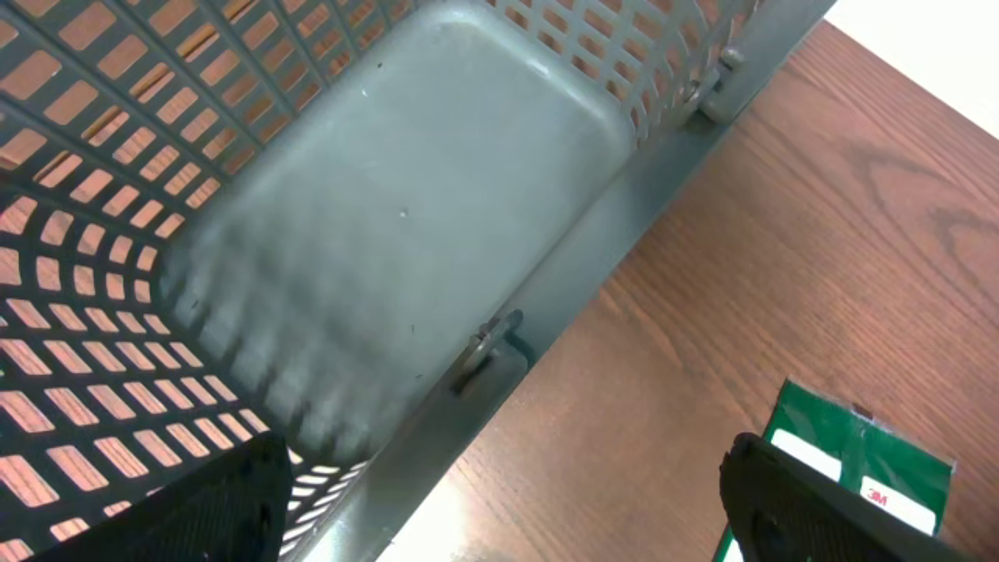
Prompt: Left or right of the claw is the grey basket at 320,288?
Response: Left

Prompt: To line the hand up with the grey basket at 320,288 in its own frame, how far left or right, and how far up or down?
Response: 14.5 cm left, 10.8 cm down

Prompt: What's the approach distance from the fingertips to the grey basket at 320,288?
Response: 28.7 cm

